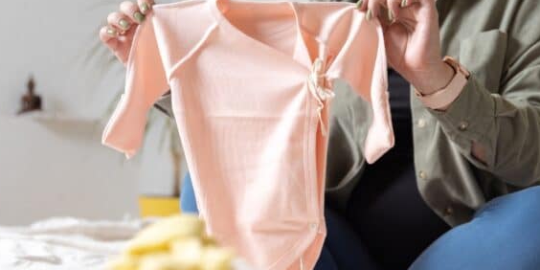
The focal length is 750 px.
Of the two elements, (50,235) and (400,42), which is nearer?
(400,42)

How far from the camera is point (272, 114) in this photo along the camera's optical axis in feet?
3.52

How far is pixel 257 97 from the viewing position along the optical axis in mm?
1078

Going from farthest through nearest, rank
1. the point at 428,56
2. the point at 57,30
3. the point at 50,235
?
1. the point at 57,30
2. the point at 50,235
3. the point at 428,56

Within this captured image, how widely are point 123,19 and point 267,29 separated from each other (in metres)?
0.21

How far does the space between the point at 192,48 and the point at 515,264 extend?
0.54m

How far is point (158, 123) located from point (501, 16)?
7.87ft

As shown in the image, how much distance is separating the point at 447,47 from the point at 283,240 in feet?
1.53

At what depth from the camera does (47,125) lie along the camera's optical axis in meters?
3.23

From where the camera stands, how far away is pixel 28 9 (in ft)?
11.0

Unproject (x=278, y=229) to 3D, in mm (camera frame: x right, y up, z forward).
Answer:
(11, -132, 1046)

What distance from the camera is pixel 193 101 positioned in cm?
109

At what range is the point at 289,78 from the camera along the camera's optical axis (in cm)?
107

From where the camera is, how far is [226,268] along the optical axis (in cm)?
41

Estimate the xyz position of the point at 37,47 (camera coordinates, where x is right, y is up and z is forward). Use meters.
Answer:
(-1.04, 0.39, 3.38)

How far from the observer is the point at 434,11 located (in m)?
0.97

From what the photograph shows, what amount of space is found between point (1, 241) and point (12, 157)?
186 cm

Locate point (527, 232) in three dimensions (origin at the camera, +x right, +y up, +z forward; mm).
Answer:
(336, -127, 968)

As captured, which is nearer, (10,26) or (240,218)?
(240,218)

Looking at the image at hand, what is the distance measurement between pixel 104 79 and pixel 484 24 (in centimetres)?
263

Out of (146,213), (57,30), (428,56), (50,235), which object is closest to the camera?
(428,56)

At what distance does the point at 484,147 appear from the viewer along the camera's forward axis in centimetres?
104

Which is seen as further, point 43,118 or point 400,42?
point 43,118
